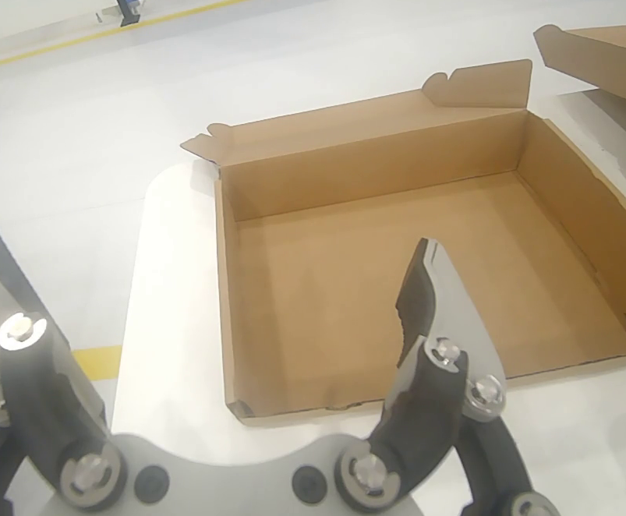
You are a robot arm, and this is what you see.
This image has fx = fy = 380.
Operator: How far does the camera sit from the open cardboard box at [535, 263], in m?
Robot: About 0.367 m from the camera.
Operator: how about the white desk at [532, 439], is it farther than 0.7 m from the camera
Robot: no
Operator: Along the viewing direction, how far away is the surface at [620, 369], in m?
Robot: That's 0.316 m.
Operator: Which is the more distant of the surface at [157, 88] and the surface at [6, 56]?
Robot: The surface at [6, 56], by depth.
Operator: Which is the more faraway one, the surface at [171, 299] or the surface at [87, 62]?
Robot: Probably the surface at [87, 62].
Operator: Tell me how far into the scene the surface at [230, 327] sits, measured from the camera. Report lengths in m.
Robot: Looks like 0.271 m.
